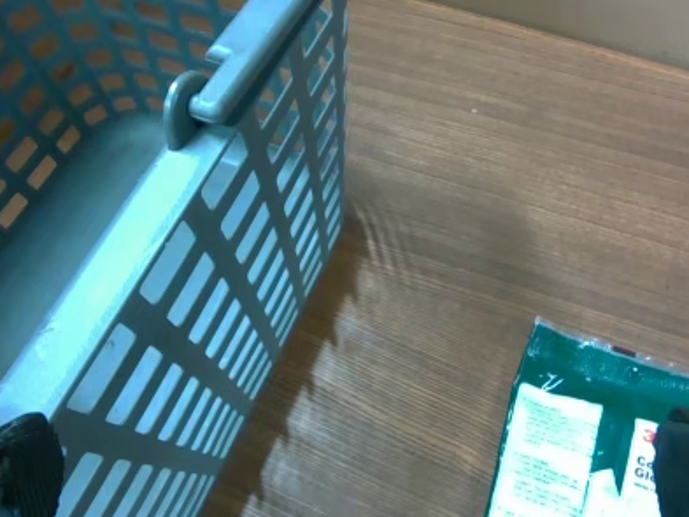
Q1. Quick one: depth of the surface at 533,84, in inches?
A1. It's 19.1in away.

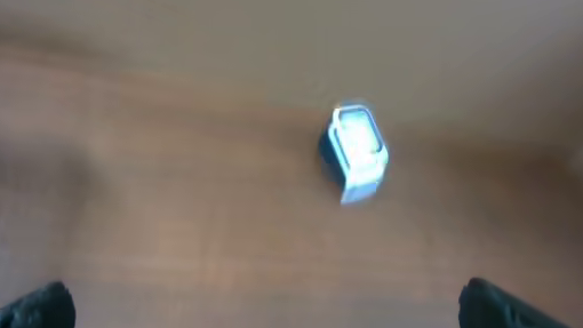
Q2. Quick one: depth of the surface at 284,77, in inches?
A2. It's 28.4in away.

